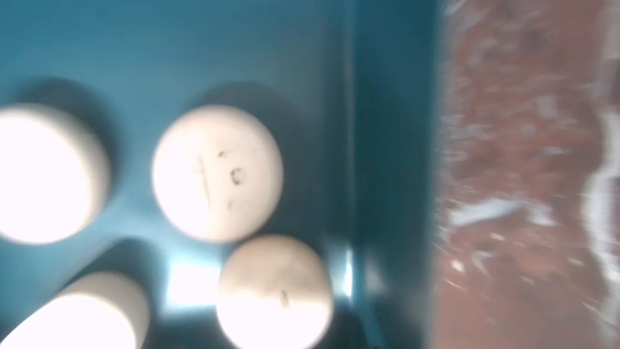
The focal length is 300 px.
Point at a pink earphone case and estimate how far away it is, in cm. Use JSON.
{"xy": [274, 296], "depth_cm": 11.9}
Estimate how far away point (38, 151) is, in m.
0.104
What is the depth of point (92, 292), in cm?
11.6
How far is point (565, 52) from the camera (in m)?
0.128
